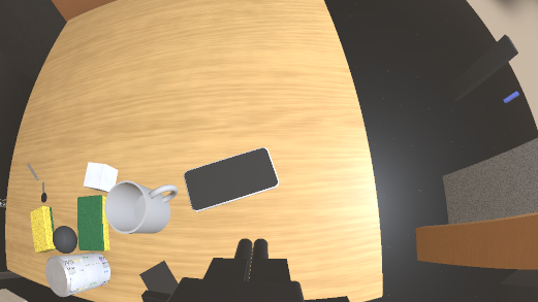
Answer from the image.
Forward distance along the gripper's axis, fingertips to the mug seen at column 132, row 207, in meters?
0.185 meters

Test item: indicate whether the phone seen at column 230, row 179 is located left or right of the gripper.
Left

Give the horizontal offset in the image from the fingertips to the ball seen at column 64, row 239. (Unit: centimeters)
Left: 36.8 centimeters

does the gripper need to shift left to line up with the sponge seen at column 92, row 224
Yes

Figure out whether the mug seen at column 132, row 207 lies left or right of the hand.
Left

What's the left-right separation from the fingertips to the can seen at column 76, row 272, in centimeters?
Left: 27.9 centimeters

